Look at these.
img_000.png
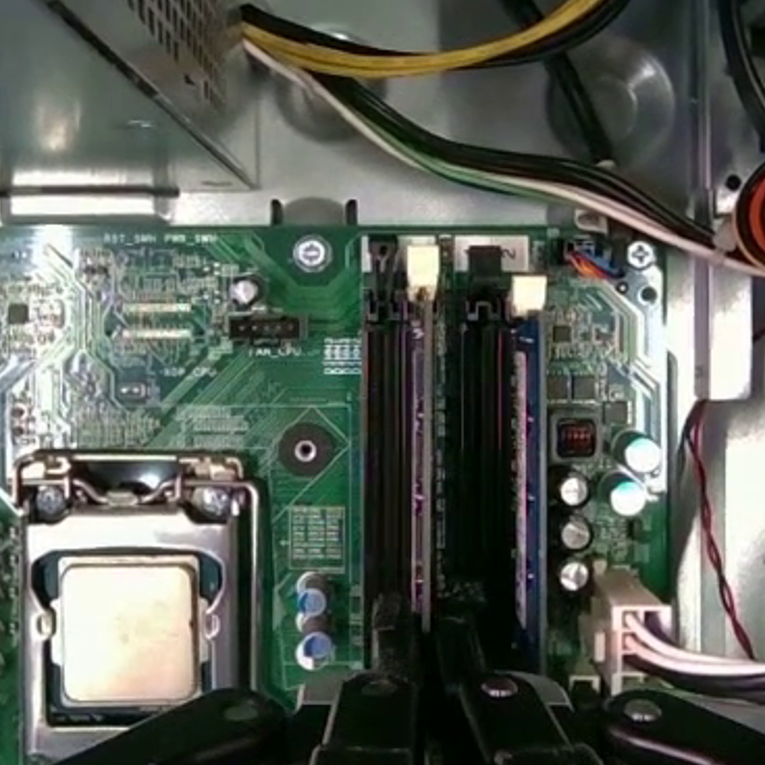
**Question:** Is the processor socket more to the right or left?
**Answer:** left

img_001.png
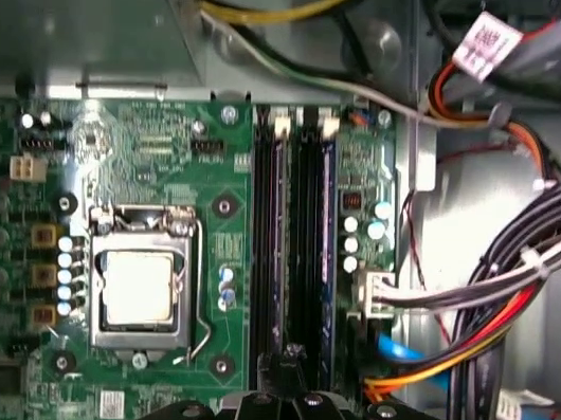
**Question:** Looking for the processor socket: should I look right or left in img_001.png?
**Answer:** left

